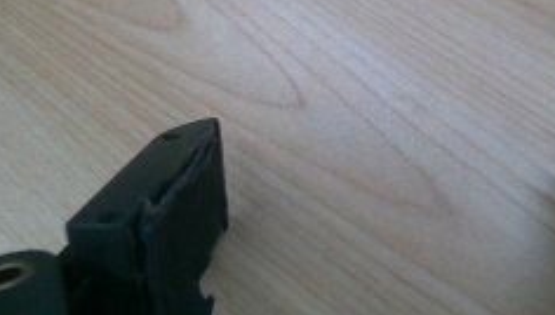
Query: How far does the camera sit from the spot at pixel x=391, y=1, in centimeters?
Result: Approximately 13.0 cm
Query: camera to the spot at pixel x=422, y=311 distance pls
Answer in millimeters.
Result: Approximately 99 mm
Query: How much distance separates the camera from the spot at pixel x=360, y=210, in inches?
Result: Approximately 4.3 in
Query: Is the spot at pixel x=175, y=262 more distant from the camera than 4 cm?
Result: Yes
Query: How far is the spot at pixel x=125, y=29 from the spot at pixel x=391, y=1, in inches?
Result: Approximately 2.7 in
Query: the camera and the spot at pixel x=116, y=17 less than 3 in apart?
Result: No
